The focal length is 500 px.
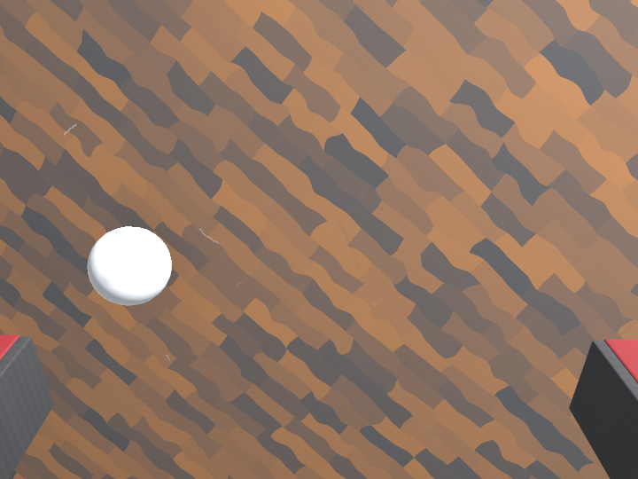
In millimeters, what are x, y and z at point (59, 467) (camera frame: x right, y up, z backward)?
(-162, -142, -310)

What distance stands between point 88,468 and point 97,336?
90 millimetres

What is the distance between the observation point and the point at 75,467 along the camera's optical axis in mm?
308

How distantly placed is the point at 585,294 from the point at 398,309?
9.1cm

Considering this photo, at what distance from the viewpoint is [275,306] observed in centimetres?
26.6

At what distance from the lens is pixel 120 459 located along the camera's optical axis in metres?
0.302

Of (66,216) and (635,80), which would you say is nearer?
(635,80)

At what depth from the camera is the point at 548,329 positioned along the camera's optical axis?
0.248 meters

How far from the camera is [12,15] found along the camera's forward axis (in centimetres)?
25.2

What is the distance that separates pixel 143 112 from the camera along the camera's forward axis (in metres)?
0.253

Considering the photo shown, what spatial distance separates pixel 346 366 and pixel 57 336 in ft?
0.558

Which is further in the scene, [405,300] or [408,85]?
[405,300]

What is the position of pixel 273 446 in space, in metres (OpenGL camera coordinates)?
(-0.026, -0.119, -0.285)

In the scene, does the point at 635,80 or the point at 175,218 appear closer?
the point at 635,80

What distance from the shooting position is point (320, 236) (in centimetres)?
25.5

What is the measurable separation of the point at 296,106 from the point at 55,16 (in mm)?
131

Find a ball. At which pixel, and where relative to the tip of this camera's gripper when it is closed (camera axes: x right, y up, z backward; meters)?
[129, 265], offset (-0.088, 0.013, -0.139)

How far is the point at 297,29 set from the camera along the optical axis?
234 millimetres
